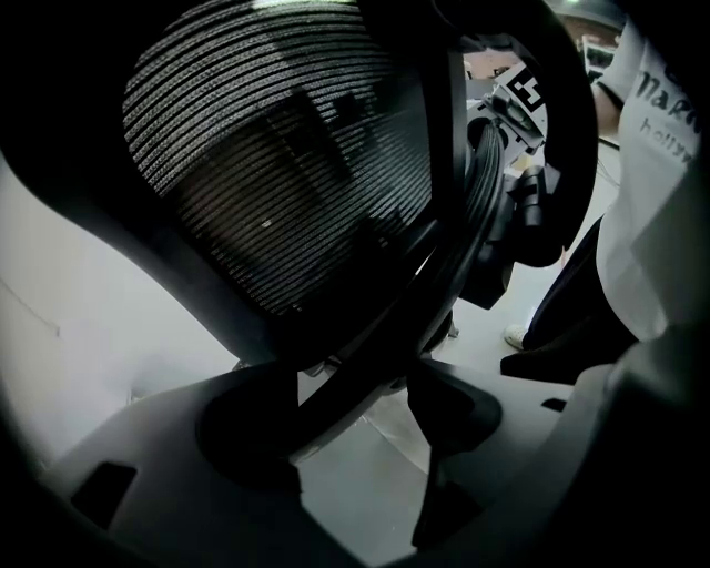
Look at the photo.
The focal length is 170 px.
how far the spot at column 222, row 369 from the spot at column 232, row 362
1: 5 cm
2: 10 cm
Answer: 2
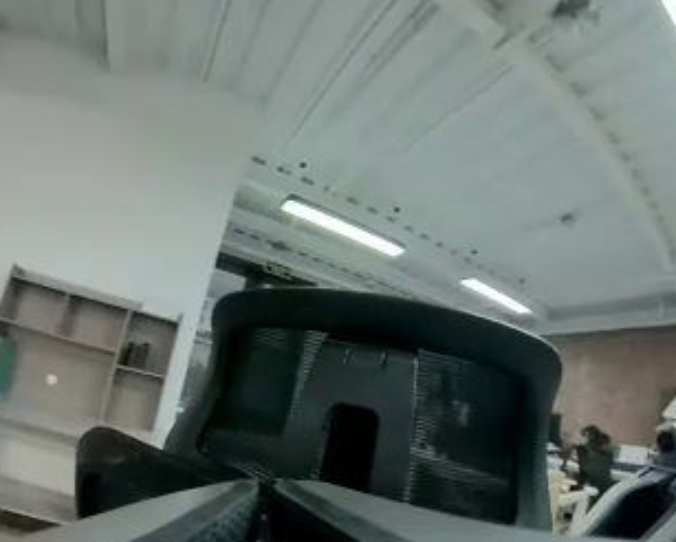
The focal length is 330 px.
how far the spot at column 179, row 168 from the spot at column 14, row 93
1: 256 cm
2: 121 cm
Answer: 2
